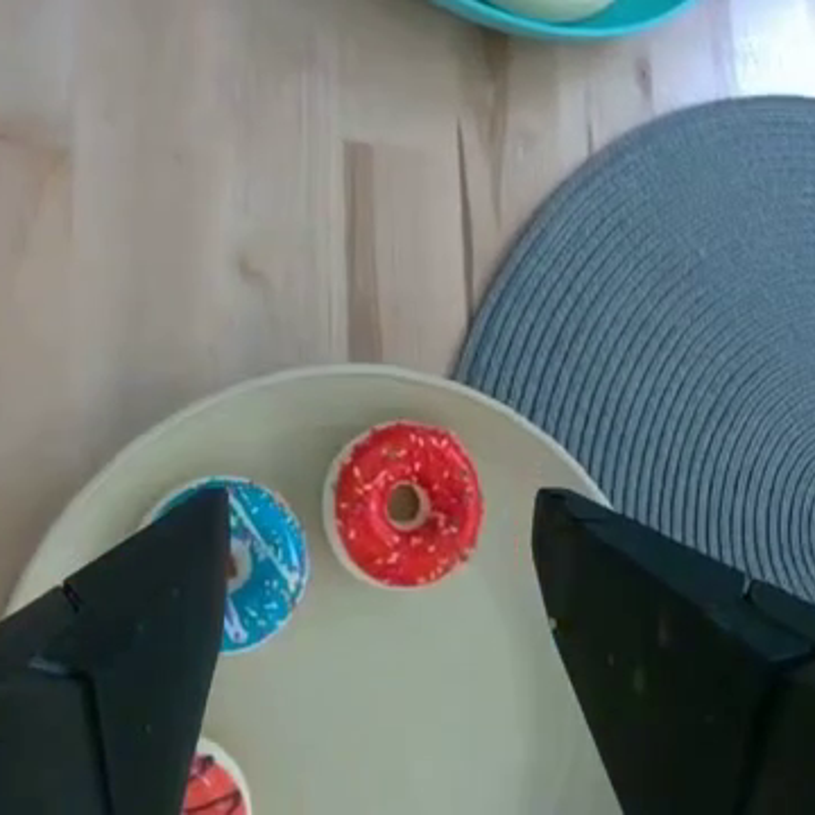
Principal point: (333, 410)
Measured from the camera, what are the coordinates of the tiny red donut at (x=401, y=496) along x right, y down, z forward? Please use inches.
(0.9, 1.1, 9.0)
